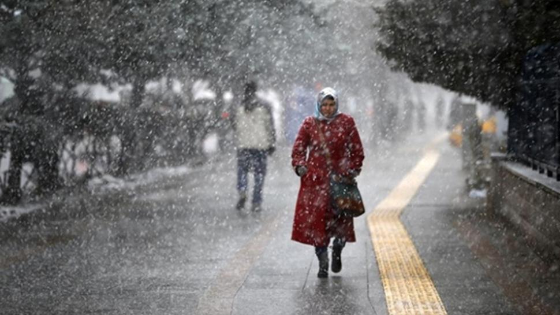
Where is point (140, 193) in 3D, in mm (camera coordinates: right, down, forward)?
(-2110, 548, 28141)

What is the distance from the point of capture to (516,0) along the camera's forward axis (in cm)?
1819

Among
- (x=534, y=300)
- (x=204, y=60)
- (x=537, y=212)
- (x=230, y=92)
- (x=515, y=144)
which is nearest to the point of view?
(x=534, y=300)

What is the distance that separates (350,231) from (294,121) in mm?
46213

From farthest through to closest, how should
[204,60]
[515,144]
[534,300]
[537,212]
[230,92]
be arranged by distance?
[230,92] > [204,60] > [515,144] > [537,212] > [534,300]

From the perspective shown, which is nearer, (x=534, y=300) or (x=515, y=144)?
(x=534, y=300)

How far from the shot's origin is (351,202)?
1436 cm

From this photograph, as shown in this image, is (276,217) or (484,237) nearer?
(484,237)

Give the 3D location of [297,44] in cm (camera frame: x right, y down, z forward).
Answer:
(30, -190, 3158)

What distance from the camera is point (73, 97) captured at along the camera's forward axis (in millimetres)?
27484

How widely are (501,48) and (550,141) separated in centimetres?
198

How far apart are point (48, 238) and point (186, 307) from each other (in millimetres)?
6784

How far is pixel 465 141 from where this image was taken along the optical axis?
3300 centimetres

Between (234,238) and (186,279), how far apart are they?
4.39 metres

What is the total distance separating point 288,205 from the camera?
25.2 metres

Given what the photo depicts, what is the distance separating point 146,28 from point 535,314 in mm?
13709

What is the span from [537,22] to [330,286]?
5.44 metres

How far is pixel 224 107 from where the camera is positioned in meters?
48.2

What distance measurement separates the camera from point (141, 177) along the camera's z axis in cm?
3322

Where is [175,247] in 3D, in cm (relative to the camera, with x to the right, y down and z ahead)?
(-99, 86, 1775)

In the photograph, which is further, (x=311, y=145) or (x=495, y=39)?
(x=495, y=39)

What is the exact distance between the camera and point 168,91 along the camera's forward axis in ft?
131

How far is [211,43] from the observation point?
90.0ft
